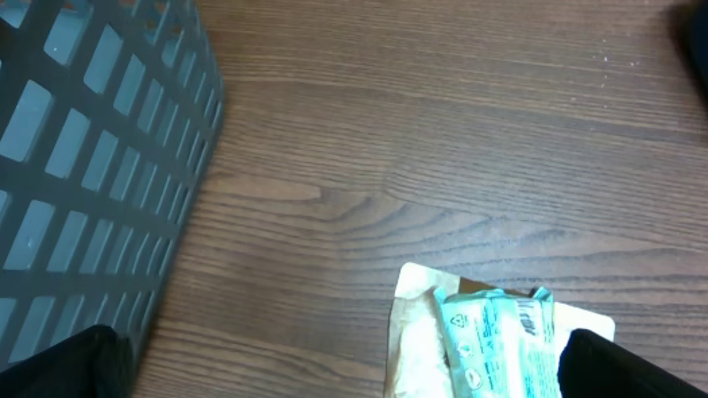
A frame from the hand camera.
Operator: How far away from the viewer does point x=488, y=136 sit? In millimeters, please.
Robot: 355
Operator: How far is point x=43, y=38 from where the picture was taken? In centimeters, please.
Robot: 14.8
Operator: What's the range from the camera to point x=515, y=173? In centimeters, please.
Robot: 34.8
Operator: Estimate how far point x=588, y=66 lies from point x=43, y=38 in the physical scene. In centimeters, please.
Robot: 37.5
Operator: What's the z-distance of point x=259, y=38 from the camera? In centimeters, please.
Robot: 38.0
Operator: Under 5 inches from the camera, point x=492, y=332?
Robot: No
